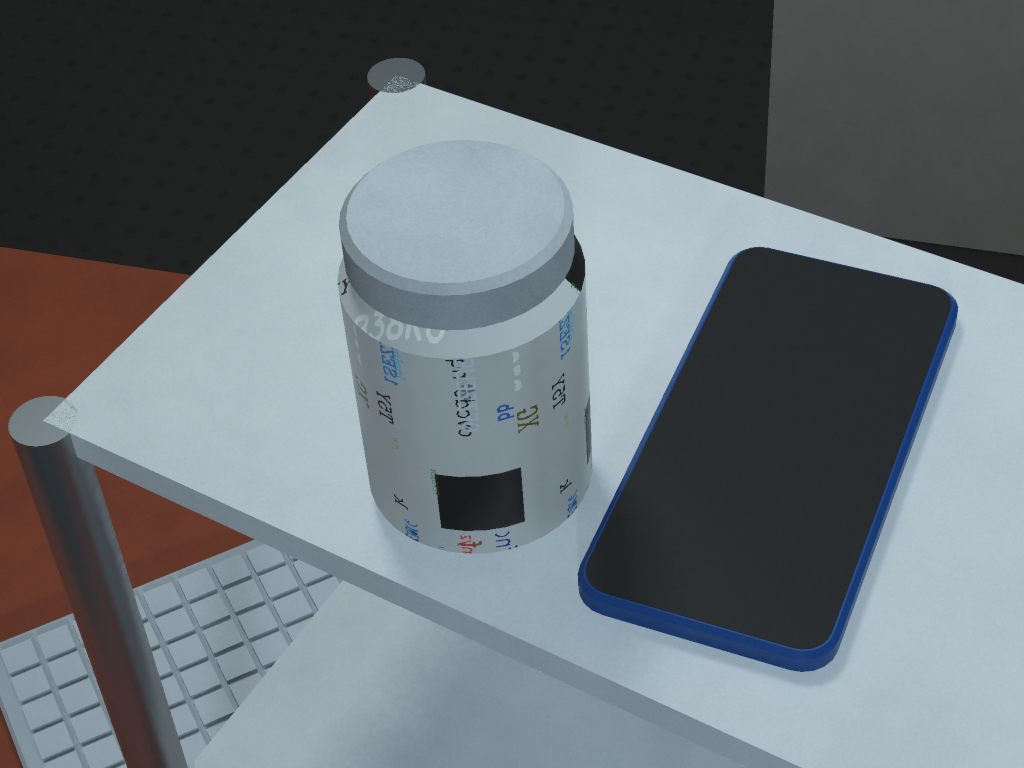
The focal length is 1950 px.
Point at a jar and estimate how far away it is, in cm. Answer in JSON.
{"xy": [468, 344], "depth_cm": 45.4}
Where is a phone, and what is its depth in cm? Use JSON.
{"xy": [772, 459], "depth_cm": 52.0}
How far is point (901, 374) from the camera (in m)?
0.539
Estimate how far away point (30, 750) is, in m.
0.942
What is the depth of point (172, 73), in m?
2.713
